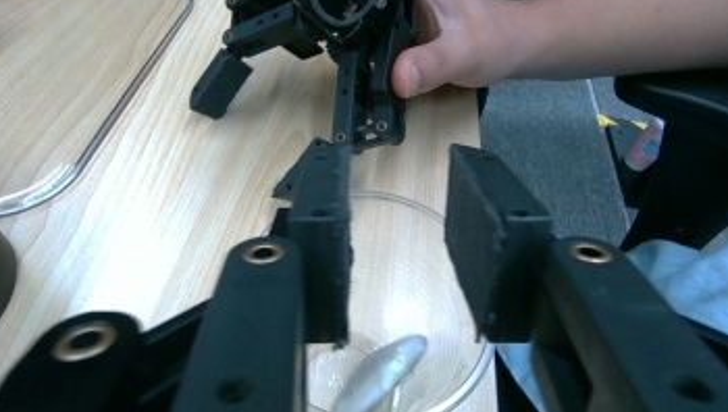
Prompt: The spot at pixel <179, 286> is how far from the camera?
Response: Around 21.8cm.

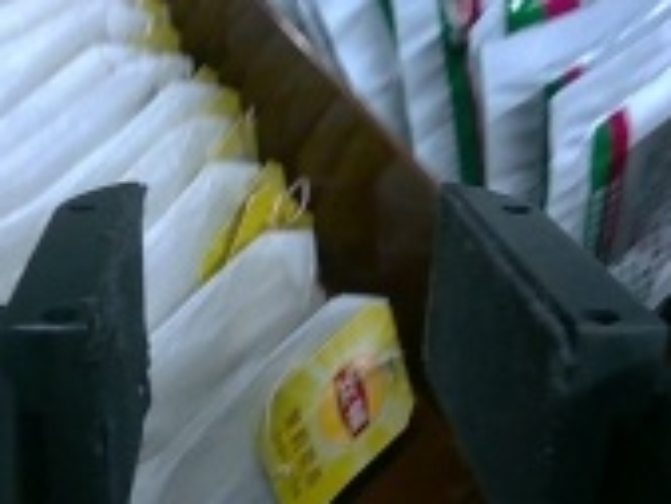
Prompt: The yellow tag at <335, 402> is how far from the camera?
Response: Around 13.8cm.

